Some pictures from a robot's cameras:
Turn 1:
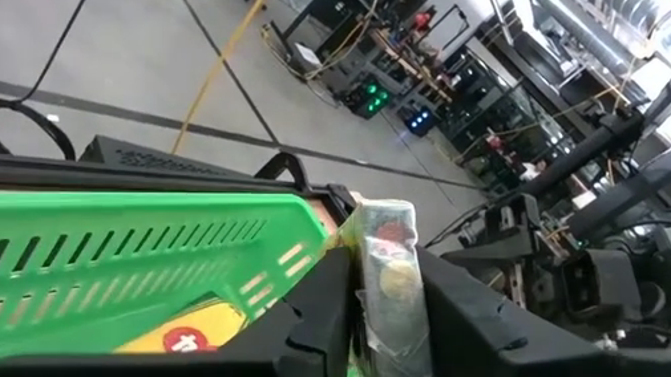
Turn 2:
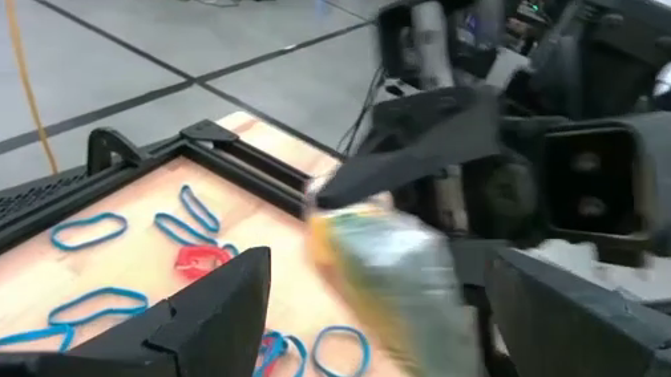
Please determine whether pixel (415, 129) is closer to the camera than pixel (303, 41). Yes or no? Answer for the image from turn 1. no
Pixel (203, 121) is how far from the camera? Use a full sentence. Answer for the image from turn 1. The camera sees pixel (203, 121) at a depth of 2.43 metres.
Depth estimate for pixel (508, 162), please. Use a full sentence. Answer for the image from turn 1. In camera coordinates, pixel (508, 162) has a depth of 5.41 metres.
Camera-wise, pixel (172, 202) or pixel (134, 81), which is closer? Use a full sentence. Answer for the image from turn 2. For pixel (172, 202) versus pixel (134, 81), closer to the camera is pixel (172, 202).
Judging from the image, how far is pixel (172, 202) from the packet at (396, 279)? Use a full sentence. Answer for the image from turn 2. Measured point to point, pixel (172, 202) and the packet at (396, 279) are 0.44 metres apart.
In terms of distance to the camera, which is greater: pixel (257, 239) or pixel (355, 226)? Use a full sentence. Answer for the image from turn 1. Measured from the camera, the farther of pixel (257, 239) and pixel (355, 226) is pixel (257, 239).
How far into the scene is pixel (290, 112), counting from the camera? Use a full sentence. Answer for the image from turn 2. Pixel (290, 112) sits 2.68 metres from the camera.
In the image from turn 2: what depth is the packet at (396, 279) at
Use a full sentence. The distance from the camera to the packet at (396, 279) comes out to 0.11 metres.
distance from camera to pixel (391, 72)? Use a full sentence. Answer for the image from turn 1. From where the picture was taken, pixel (391, 72) is about 5.15 metres away.
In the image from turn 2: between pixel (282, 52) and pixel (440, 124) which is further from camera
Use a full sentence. Of pixel (282, 52) and pixel (440, 124), the one farther from the camera is pixel (282, 52).
